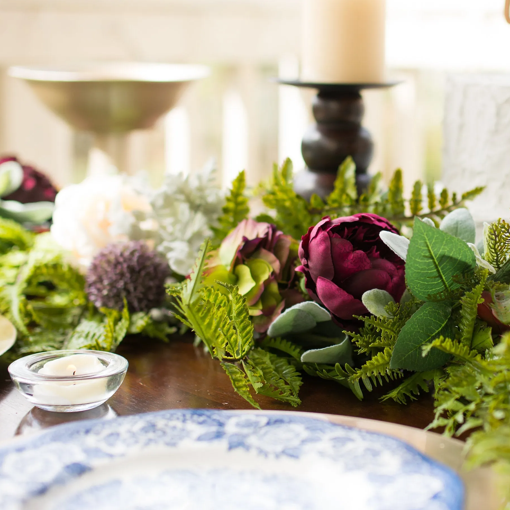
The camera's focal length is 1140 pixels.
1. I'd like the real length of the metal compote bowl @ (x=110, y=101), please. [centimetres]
It measures roughly 17.6 cm.
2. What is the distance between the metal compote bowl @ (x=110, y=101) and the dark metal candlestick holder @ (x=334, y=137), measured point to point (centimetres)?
~24.0 cm
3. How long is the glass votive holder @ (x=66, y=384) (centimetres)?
Approximately 5.9 cm.
